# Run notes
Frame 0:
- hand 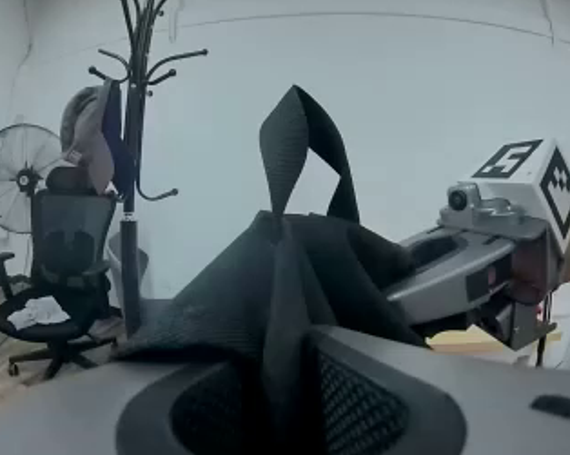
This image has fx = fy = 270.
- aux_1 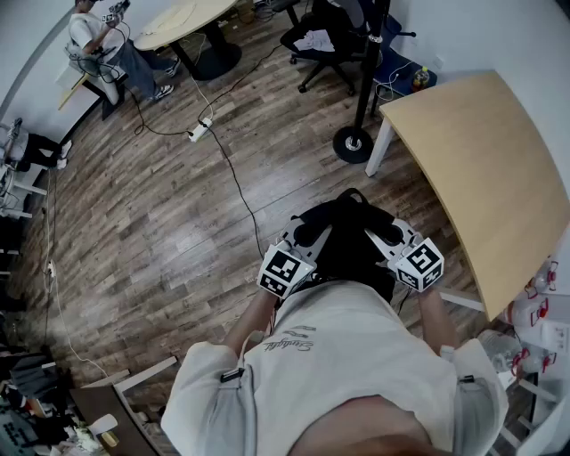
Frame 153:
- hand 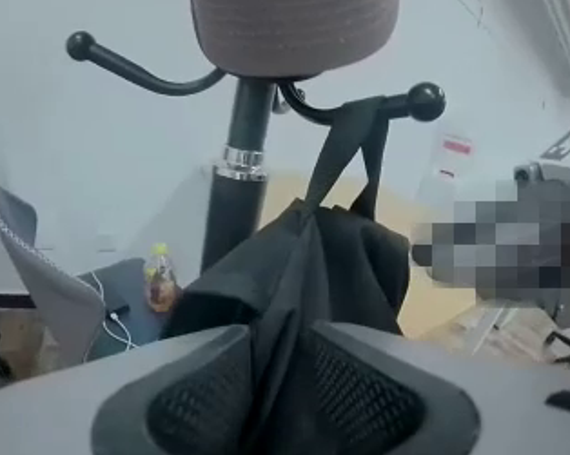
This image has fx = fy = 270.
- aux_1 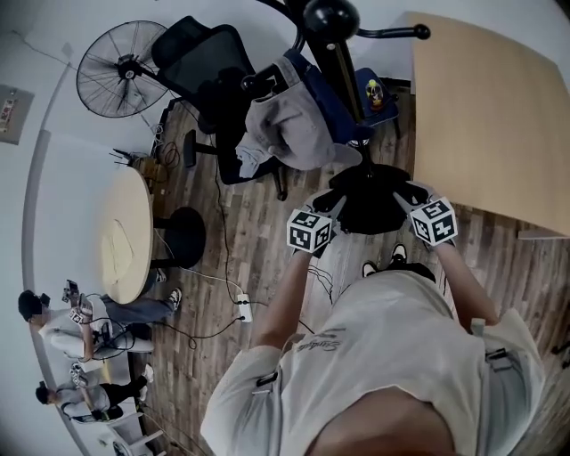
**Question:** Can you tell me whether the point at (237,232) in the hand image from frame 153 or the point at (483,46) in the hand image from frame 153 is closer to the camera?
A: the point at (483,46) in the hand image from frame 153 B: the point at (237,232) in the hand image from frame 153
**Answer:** B

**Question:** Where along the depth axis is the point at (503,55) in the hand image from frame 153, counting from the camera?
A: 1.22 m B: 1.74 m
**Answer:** B

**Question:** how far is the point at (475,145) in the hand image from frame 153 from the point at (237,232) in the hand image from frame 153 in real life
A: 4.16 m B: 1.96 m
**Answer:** B

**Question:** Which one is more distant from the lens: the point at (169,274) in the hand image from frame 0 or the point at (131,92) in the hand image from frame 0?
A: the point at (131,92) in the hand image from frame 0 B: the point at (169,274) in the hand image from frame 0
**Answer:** B

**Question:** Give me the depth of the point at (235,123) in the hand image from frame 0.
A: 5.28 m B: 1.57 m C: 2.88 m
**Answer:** B

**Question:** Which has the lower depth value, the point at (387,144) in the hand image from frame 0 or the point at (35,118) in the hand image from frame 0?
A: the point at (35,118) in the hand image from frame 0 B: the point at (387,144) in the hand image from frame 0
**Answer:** B

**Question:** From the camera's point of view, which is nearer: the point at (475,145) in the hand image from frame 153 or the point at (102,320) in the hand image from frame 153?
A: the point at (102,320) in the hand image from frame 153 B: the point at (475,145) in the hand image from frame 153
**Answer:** A

